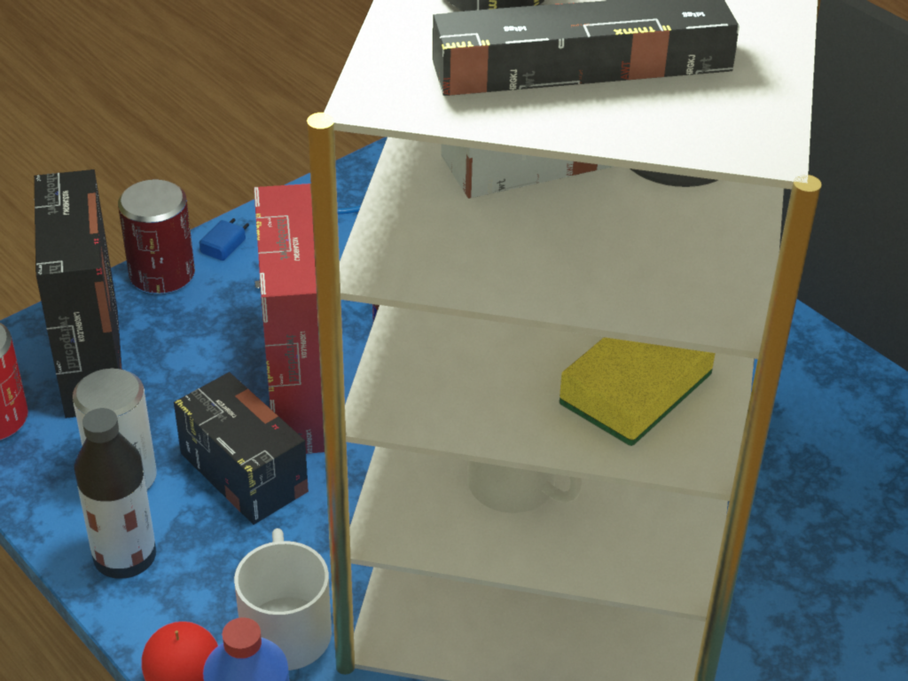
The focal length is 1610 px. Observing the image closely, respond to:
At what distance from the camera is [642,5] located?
108.2 cm

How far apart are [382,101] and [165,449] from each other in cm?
67.7

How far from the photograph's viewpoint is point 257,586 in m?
1.461

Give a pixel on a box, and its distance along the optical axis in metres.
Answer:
[290, 308], 1.493 metres

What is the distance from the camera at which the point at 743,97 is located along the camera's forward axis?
1068 millimetres

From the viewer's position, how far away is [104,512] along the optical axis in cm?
144.3

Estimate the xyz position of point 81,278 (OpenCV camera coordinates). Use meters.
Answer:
(-0.356, -0.059, 1.541)

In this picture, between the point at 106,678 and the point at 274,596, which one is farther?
the point at 106,678

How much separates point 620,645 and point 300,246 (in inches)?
18.77

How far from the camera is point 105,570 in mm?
1503

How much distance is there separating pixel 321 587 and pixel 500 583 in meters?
0.207

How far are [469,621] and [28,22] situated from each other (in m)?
2.568

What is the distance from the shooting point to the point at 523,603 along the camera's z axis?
1485 mm

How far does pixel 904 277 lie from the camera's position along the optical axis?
1.676m

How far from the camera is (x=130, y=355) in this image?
1.730m

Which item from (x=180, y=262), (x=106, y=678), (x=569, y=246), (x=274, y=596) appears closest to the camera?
(x=569, y=246)

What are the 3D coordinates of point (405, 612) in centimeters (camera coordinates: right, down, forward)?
(-4.4, 24.9, 147.5)

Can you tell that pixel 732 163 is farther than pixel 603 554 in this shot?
No
